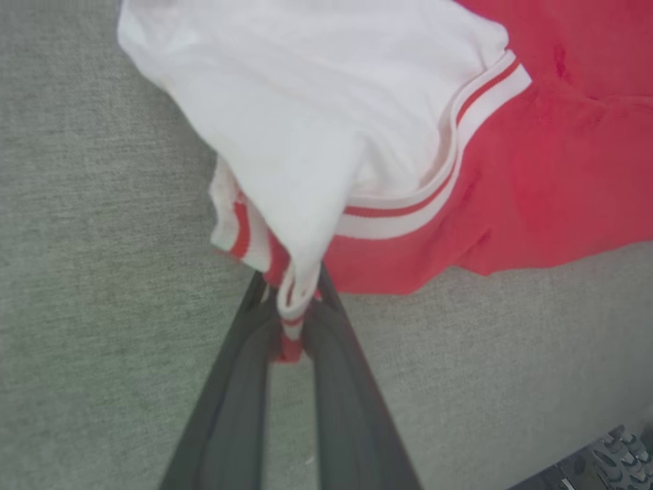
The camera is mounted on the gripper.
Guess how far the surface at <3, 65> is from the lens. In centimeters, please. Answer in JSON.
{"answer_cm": 10.2}
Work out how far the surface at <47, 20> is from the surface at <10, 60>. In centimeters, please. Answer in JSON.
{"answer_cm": 2.0}
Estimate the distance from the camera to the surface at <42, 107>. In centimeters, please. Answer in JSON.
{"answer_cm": 10.6}
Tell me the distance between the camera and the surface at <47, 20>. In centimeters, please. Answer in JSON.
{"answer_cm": 10.8}
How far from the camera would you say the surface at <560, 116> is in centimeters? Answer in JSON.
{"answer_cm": 17.6}
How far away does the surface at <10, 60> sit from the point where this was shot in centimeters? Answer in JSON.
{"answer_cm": 10.3}
